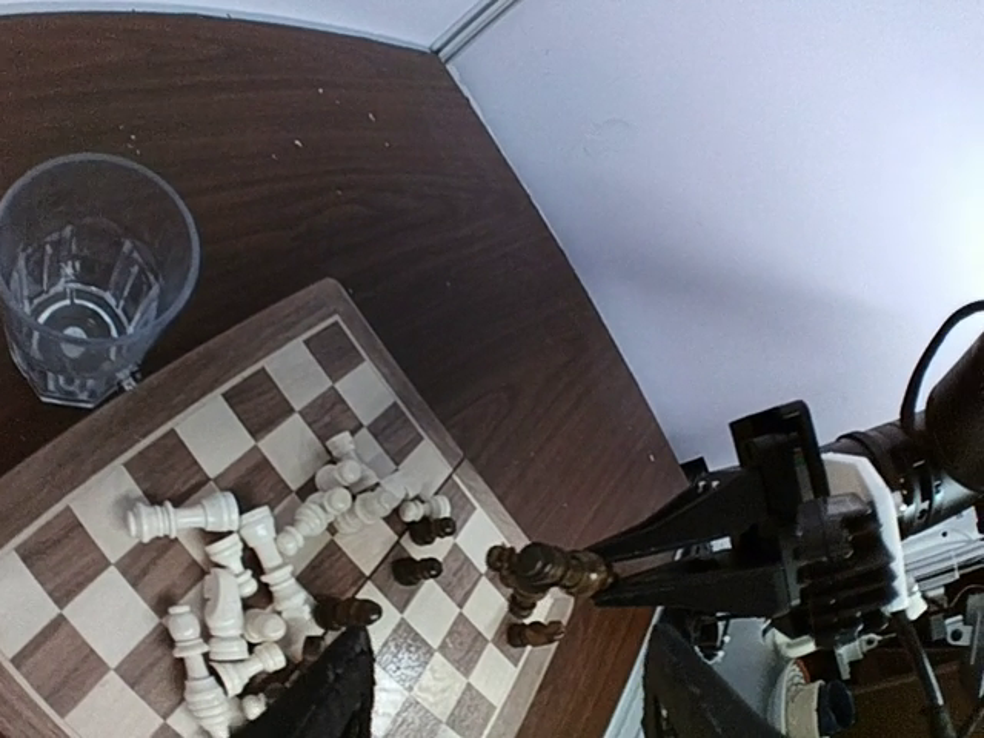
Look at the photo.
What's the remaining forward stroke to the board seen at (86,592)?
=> I'd say 1.3 inches.
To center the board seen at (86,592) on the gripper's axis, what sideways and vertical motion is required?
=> Shift 6.5 inches to the left and 1.8 inches down.
